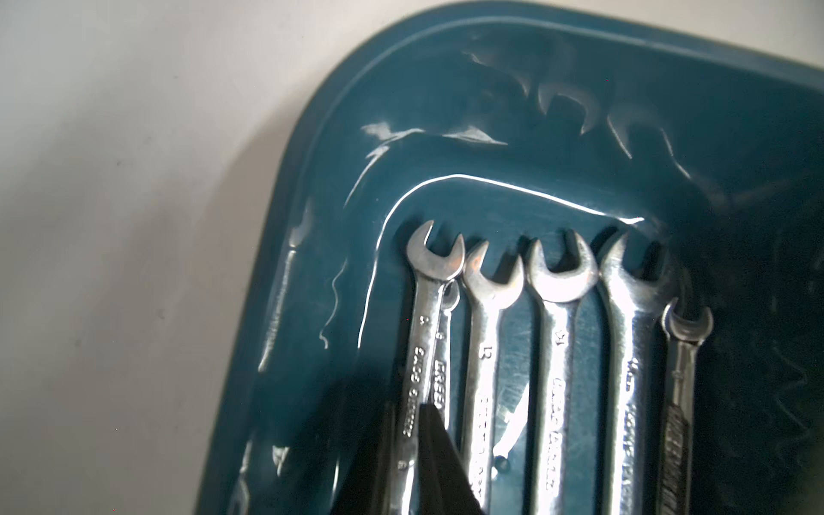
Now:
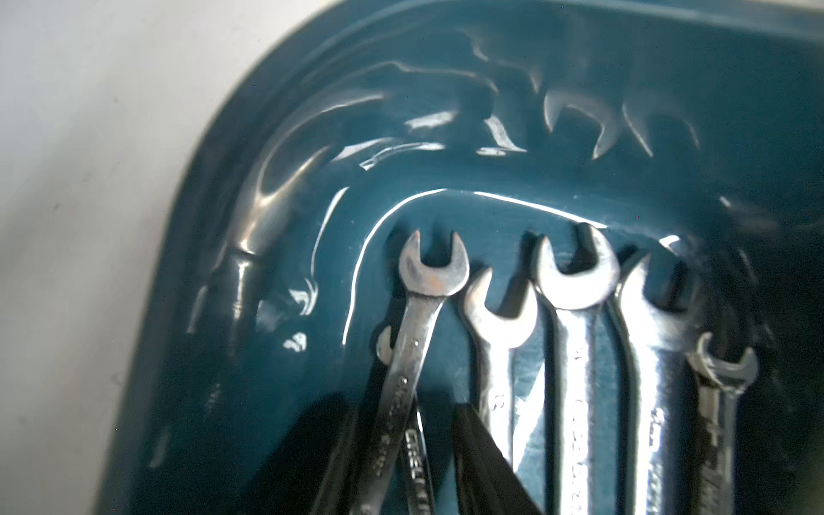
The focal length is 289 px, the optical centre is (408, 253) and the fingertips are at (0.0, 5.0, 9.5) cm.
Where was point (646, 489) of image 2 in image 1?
[623, 426]
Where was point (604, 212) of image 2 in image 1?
[587, 198]
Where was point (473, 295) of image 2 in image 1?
[471, 263]
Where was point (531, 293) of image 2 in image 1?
[521, 269]
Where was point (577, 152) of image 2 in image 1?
[565, 147]
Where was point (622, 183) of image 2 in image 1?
[603, 176]
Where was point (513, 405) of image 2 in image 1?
[499, 357]
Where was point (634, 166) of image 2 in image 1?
[614, 164]
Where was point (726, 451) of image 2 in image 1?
[687, 392]
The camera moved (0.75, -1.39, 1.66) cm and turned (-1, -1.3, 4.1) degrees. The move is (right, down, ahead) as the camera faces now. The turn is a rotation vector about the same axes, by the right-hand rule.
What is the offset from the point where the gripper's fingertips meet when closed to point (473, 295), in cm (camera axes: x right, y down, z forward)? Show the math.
Same point in image 1: (471, 263)
Lens distortion: small
Corrected for the turn = (471, 263) rotated by (1, 1.3, -4.1) degrees = (478, 253)
Parallax in y = 253 - 295 = -42 px
Pixels from centre = 253 - 253 = 0 px
Depth = (focal length × move down - pixels from centre × move ahead) / parallax = (289 × (-1.39) - 0 × 1.66) / (-42) = (-401.71 - 0) / (-42) = -401.71 / (-42) = 9.6 cm
Right of the camera = (x - centre x) × depth / focal length = (473 - 408) × 9.6 / 289 = 2.2 cm
Down from the camera = (y - centre y) × depth / focal length = (295 - 253) × 9.6 / 289 = 1.4 cm
Offset = (right, down, depth) - fingertips = (2.2, 1.4, 9.6) - (0.0, 5.0, 9.5) = (2.2, -3.6, 0.1) cm
Would the fingertips close on that exact spot? no
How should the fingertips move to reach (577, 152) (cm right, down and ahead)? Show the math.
Same point in image 1: (565, 147)
Lens distortion: small, but non-square pixels can throw off triangulation
Estimated depth ≈ 9.3 cm
Right of the camera ≈ 5.5 cm
Down from the camera ≈ -3.1 cm
Offset = (right, down, depth) - fingertips = (5.5, -3.1, 9.3) - (0.0, 5.0, 9.5) = (5.5, -8.1, -0.2) cm
Would the fingertips close on that exact spot? no
